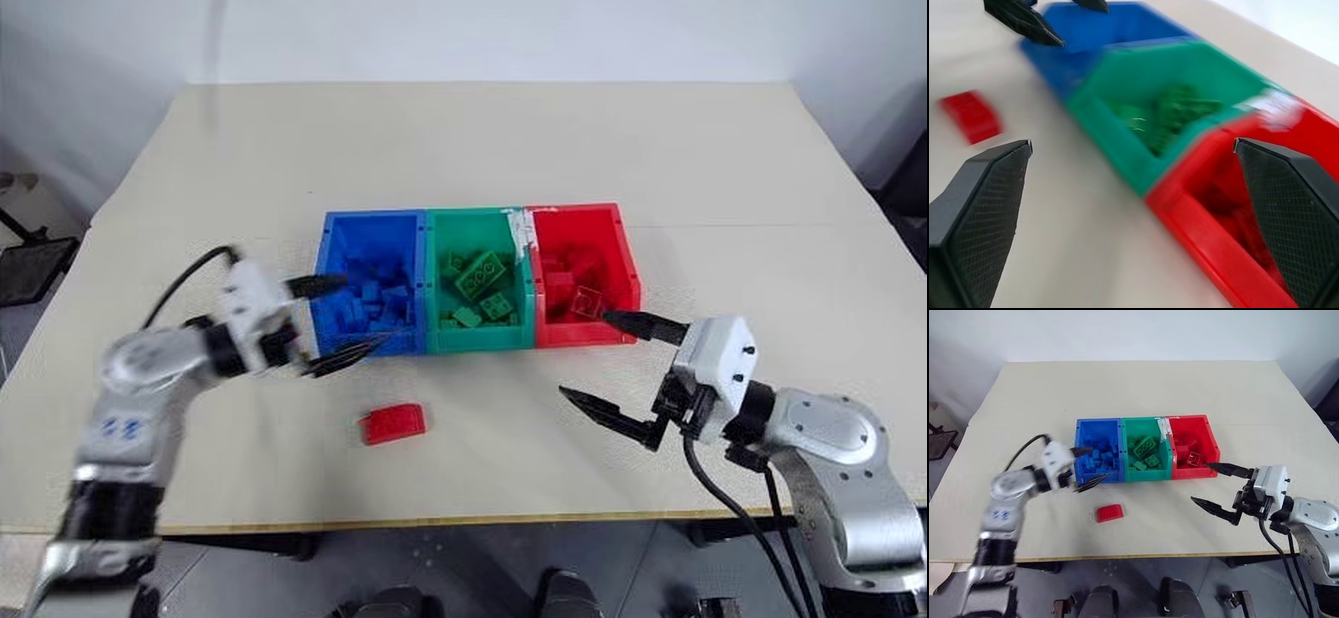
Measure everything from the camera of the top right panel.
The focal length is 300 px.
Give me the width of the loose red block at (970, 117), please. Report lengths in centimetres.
3.2 cm or so.
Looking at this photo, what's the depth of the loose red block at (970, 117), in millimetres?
About 257 mm from the camera.
